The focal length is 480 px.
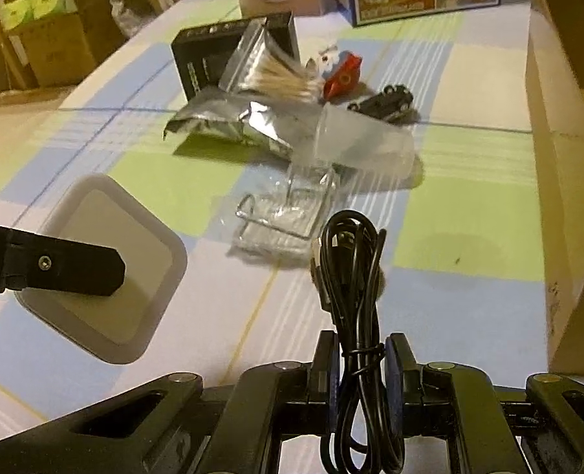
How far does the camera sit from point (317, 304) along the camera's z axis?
0.998ft

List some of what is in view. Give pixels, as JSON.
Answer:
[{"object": "bundled black cable", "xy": [356, 299]}]

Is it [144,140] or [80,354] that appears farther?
[144,140]

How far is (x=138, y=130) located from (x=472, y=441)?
0.51 metres

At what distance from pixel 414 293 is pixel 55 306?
21.2 centimetres

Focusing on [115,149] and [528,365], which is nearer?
[528,365]

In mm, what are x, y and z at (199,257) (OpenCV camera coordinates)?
(-69, 15, 354)

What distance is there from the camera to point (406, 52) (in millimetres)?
523

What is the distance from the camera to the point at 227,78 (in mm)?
437

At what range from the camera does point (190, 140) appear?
47.2 cm

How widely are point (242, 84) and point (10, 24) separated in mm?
1165

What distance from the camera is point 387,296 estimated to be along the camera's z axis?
11.75 inches

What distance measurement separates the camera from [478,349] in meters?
0.26

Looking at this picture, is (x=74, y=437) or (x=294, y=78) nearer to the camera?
(x=74, y=437)

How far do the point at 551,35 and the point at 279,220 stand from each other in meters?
0.23

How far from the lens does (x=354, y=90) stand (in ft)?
1.57

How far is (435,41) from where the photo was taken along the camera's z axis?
21.04 inches

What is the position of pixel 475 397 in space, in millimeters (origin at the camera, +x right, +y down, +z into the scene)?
(32, 29, 79)
